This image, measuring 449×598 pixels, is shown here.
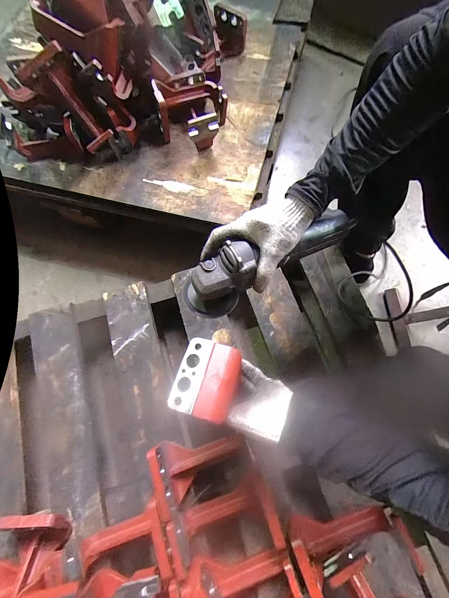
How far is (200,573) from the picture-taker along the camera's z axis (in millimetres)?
393

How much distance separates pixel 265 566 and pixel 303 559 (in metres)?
0.082

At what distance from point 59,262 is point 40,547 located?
2.139 feet

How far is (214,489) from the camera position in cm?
49.6

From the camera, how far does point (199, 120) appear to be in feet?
1.854

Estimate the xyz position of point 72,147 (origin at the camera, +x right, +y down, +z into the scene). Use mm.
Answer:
(-385, -385, 647)

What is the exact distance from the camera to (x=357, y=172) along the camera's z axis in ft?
1.097

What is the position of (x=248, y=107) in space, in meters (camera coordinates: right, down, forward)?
(0.064, -0.510, 0.678)

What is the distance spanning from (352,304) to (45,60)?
816 millimetres

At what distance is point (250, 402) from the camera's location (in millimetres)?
358

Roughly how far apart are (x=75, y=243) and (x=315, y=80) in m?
0.987

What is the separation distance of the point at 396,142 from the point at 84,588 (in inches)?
30.59

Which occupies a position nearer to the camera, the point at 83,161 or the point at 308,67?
the point at 83,161

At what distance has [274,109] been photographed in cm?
66.6

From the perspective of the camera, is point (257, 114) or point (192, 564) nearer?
point (192, 564)

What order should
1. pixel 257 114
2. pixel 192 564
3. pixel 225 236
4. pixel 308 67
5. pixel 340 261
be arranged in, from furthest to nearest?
pixel 308 67 > pixel 257 114 > pixel 340 261 > pixel 192 564 > pixel 225 236

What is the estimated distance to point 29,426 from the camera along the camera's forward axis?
1.769 feet

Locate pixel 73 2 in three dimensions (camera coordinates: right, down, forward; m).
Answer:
(-0.310, -0.607, 0.521)

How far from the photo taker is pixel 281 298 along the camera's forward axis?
0.579 meters

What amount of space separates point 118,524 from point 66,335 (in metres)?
0.383

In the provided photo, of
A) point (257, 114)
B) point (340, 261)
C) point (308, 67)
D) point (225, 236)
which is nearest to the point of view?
point (225, 236)

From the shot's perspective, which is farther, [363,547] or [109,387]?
[109,387]

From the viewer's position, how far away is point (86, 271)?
756mm
